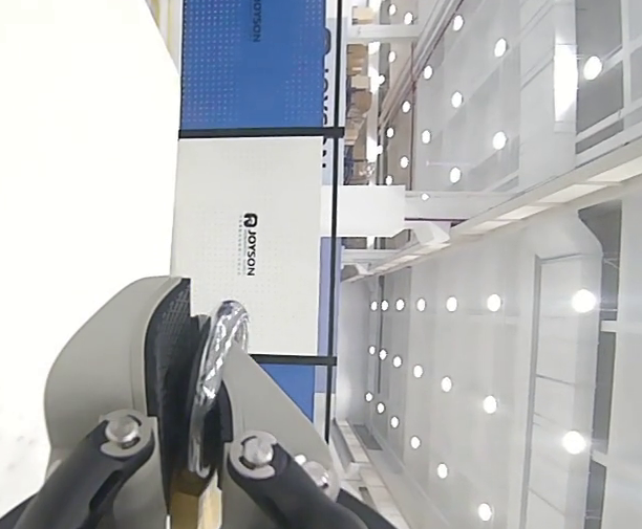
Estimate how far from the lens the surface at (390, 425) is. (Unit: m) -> 8.64
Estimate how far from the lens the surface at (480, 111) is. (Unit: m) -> 7.32
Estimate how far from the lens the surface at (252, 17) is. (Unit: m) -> 3.30
